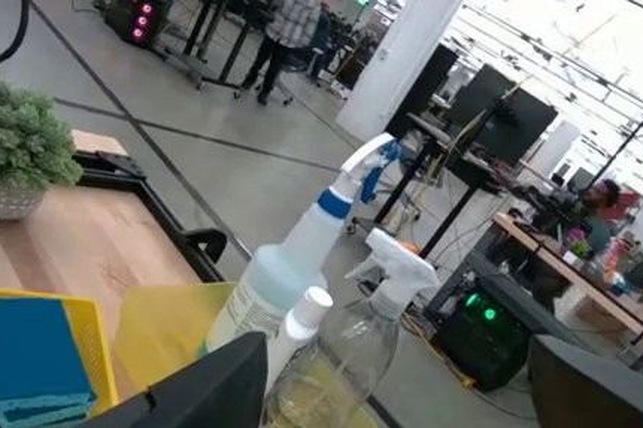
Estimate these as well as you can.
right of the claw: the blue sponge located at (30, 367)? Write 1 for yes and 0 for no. 0
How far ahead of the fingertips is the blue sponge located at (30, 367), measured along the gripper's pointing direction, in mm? 213
